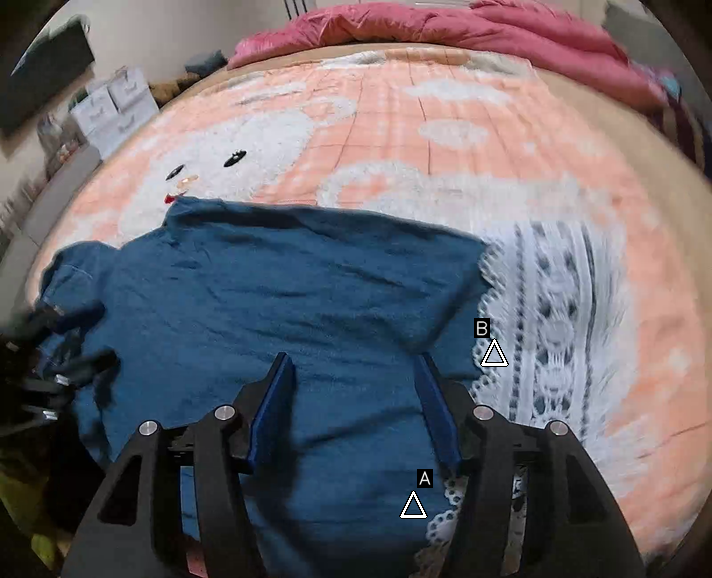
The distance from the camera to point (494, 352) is 10.3 cm.
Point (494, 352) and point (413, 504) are 7.1 cm apart.
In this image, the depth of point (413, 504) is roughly 8.1 cm.
